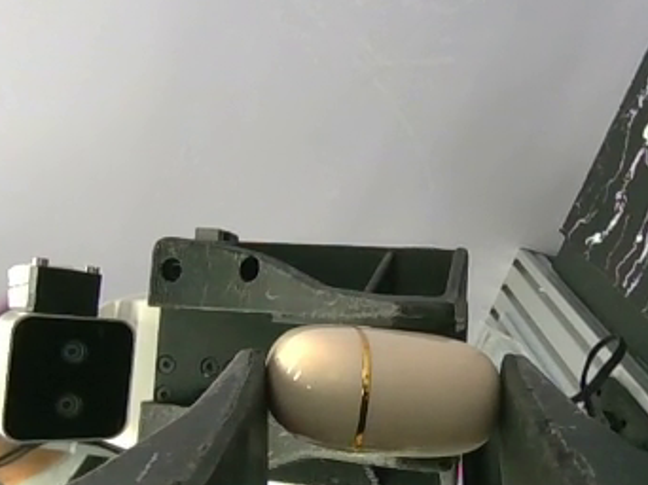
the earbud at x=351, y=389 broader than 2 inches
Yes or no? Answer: no
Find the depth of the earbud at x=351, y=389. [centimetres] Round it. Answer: approx. 13 centimetres
